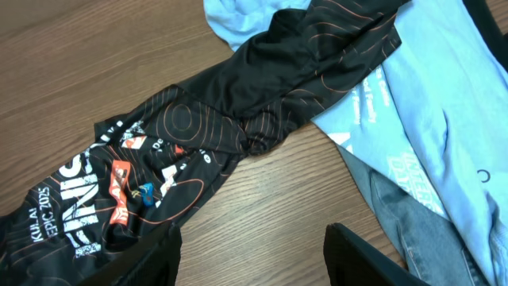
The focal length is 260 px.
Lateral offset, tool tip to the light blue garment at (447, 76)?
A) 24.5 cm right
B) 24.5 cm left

A

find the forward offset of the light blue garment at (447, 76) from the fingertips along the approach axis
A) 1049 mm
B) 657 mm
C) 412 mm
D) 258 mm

D

